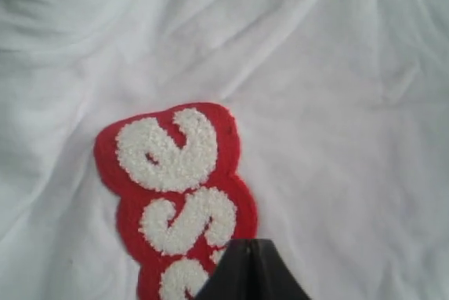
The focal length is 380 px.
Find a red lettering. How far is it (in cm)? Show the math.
Location: (176, 199)
Edge pixels: (119, 232), (250, 192)
Apparent size = √((250 - 119)² + (232 - 192)²) = 137 px
True size ≈ 6.4 cm
Depth = focal length × true size / apparent size = 380 × 6.4 / 137 = 17.8 cm
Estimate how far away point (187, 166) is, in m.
0.18
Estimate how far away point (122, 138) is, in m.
0.17
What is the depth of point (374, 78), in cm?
20.9
